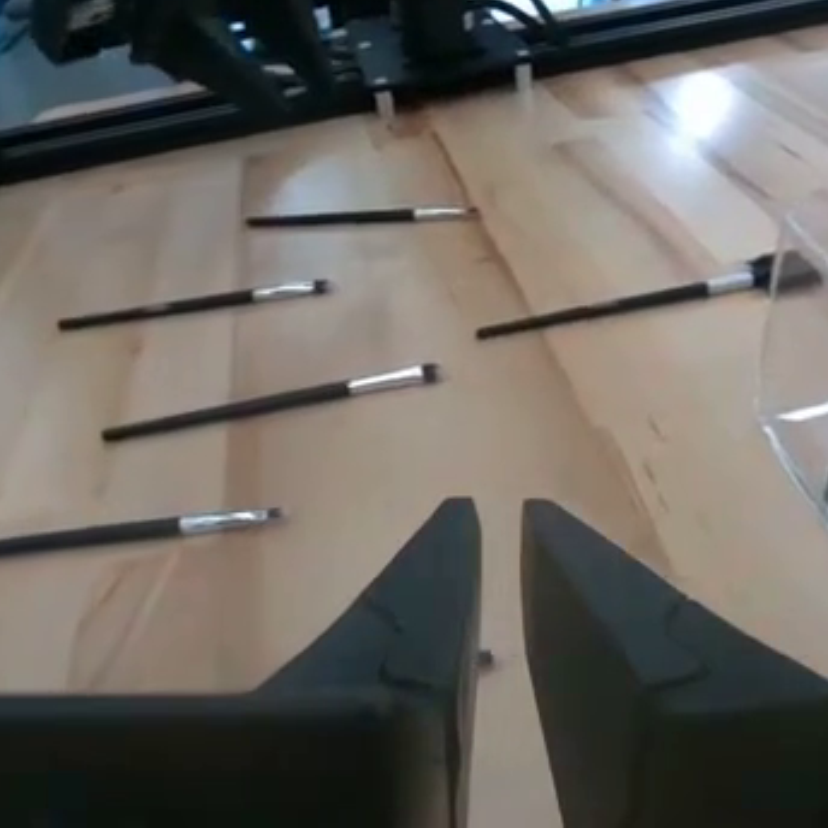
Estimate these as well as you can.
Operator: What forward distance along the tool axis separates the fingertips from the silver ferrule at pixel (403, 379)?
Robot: About 211 mm.
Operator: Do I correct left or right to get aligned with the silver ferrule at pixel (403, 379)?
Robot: Left.
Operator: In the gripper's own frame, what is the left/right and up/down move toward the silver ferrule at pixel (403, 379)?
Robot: 20 mm left and 50 mm down.
